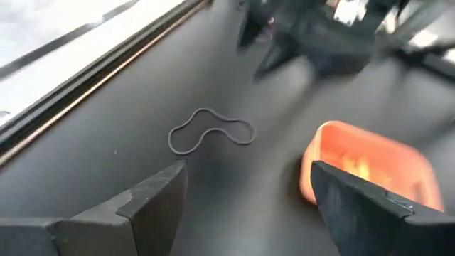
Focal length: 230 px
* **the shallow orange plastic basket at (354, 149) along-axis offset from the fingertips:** 20.3 centimetres
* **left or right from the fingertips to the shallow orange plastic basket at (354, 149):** Right
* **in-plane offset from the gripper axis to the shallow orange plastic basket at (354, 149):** 16.8 centimetres to the right and 8.2 centimetres down
